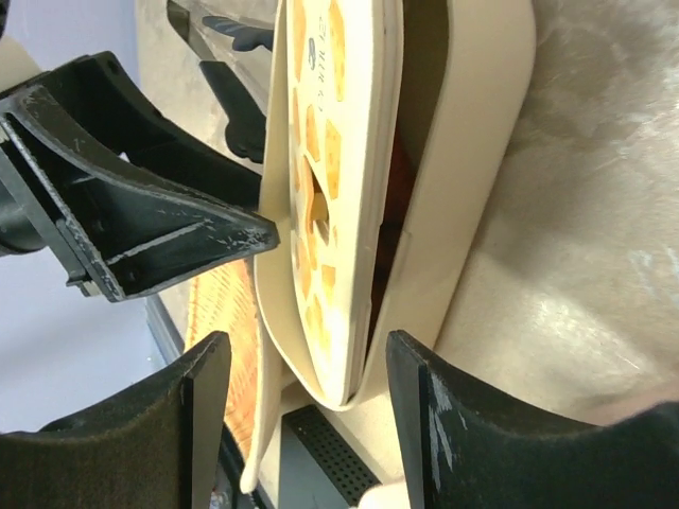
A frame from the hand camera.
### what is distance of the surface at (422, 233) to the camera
Approx. 151 millimetres.

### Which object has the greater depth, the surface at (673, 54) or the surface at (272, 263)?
The surface at (272, 263).

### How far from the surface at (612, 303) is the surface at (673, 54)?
Approx. 69 millimetres.

